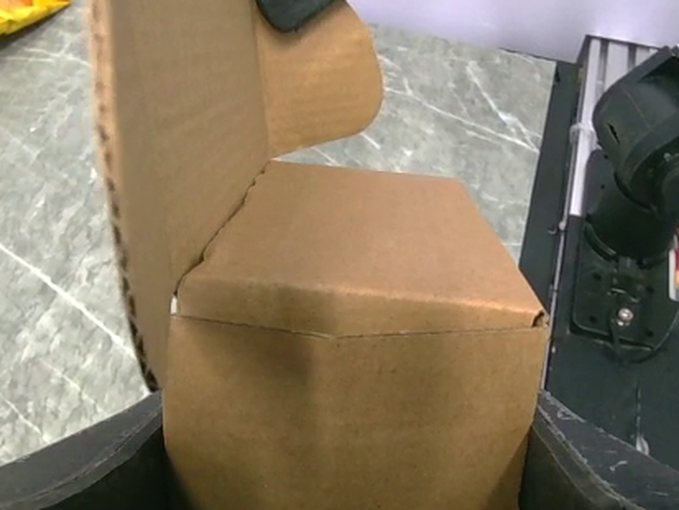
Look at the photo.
Operator: Does the paper box at (354, 296) lie beyond 20 cm of the camera? Yes or no?
Robot: no
Operator: ok so the point at (17, 372) and the point at (301, 32), which one is further away from the camera in this shot
Robot: the point at (17, 372)
Operator: Please report the distance between the lens and the point at (431, 328). A rough figure will do.
Robot: about 9 cm
Operator: How far off is the point at (244, 436) from whoever took this picture? A rough figure will do.
Robot: about 10 cm
